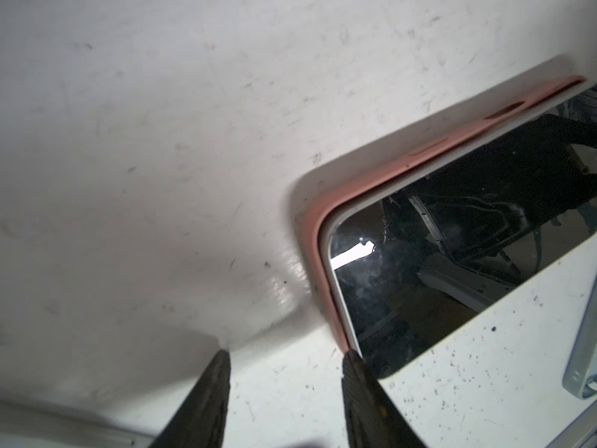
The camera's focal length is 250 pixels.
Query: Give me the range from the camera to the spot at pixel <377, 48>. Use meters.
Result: approximately 0.085 m
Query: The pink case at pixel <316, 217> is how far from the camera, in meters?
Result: approximately 0.088 m
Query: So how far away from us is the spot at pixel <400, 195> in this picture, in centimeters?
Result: approximately 8.9 cm
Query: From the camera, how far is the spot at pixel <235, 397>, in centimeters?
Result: approximately 10.3 cm
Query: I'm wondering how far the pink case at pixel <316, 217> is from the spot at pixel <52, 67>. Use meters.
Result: approximately 0.081 m
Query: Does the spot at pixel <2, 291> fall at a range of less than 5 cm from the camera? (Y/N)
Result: N
